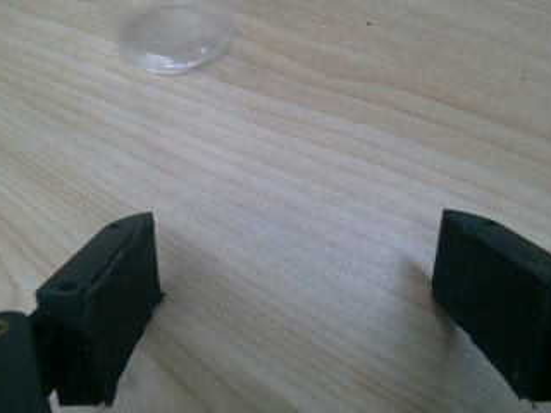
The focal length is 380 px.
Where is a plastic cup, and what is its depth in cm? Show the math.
Pixel: (173, 33)
Endpoints: (116, 36), (231, 36)
Apparent span = 231 - 116 = 115 px
Physical span ≈ 4.8 cm
Depth = focal length * physical span / apparent span = 380 * 4.8 / 115 = 15.9 cm
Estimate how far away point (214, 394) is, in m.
0.090
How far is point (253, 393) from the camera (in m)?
0.090
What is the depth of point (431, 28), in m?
0.157
